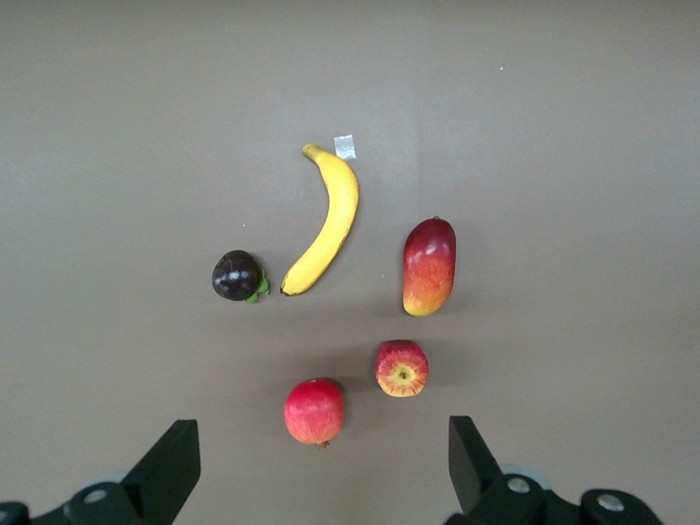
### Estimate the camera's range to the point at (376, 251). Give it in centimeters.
54.9

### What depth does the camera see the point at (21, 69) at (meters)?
0.530

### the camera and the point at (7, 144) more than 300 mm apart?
Yes.

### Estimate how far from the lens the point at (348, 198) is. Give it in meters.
0.511

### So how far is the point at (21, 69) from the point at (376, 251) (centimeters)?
50.3

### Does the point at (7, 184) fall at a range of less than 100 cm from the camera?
Yes.

